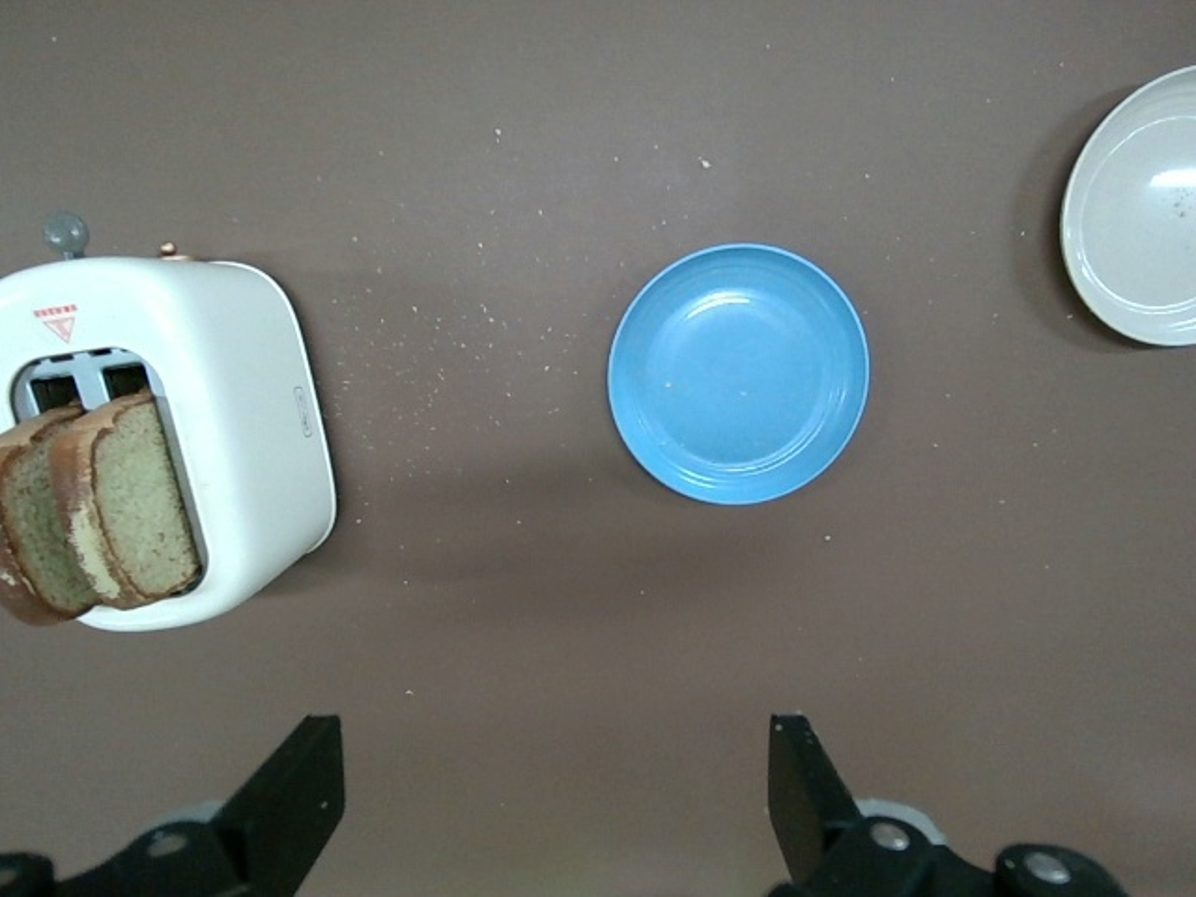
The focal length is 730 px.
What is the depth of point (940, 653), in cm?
62.3
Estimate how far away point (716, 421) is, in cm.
57.2
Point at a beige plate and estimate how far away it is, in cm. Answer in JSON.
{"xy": [1140, 206], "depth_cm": 53.7}
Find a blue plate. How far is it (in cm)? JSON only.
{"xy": [737, 374], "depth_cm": 56.5}
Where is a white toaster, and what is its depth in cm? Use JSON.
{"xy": [245, 413], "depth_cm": 44.7}
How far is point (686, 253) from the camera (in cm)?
55.2
